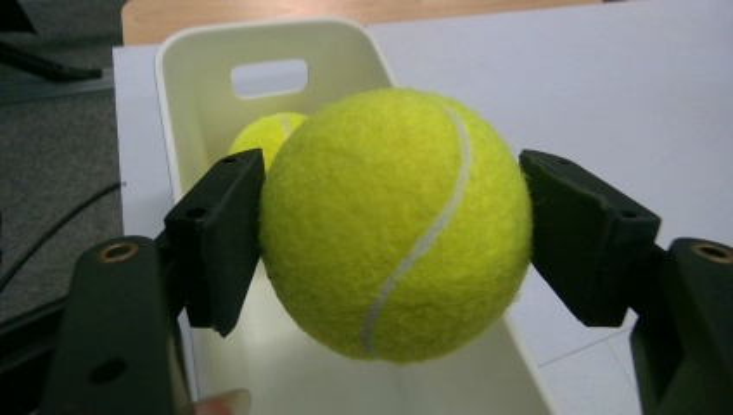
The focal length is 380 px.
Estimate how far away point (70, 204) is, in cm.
93.4
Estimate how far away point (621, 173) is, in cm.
29.1
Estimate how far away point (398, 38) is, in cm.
33.8
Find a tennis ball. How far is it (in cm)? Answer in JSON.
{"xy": [395, 213], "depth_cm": 7.5}
